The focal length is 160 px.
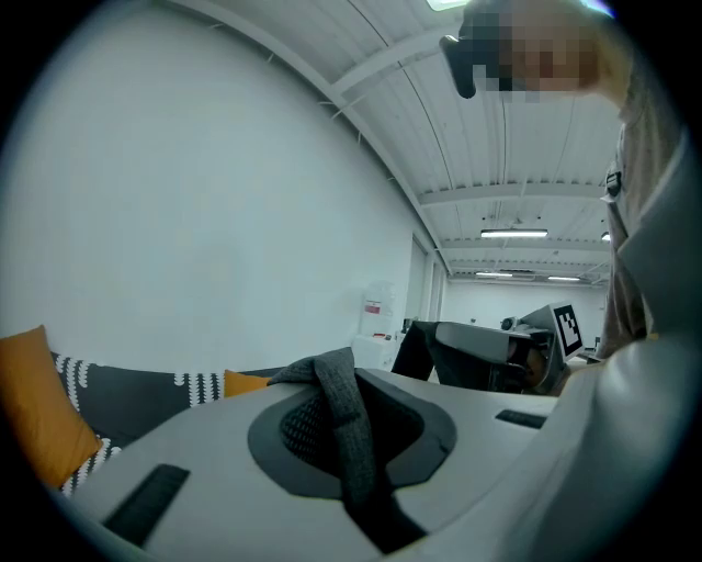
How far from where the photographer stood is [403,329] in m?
2.395

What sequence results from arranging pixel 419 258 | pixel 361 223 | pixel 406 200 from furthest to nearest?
1. pixel 419 258
2. pixel 406 200
3. pixel 361 223

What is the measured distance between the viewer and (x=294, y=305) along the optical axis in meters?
1.010

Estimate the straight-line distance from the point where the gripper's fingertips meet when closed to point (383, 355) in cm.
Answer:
129.0

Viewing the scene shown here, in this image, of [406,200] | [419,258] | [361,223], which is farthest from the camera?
[419,258]

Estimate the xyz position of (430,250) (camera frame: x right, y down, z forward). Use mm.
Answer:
(1943, -778, 3848)

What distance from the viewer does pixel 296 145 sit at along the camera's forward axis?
0.930m

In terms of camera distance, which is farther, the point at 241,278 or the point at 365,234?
the point at 365,234

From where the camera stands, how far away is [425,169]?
72.28 inches

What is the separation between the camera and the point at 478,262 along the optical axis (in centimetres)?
446.4

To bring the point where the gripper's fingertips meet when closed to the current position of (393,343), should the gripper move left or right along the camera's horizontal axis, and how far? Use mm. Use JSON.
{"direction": "right", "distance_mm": 357}

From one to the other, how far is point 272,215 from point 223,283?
1.521 ft

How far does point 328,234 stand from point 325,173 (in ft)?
1.611

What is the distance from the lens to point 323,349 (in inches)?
47.13

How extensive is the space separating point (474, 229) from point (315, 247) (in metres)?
3.544

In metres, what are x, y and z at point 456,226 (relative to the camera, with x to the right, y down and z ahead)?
(2.214, -1.176, 3.073)

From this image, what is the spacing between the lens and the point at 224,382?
638mm

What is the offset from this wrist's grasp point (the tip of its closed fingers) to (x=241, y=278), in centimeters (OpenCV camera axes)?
(-57.3, -7.3, 64.9)

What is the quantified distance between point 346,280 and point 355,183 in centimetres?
93.1

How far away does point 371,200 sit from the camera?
1.662 meters

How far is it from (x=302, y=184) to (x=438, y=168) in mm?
1826

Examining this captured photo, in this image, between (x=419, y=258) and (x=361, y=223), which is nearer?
(x=361, y=223)

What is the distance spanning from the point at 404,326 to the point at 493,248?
9.463 ft

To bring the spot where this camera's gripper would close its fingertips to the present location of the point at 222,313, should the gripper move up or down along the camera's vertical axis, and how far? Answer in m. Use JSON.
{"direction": "down", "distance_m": 0.099}

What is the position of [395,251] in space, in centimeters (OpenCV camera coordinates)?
(57.4, -40.1, 213.6)

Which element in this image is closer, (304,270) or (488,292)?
(304,270)

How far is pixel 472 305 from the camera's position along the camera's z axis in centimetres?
503.3
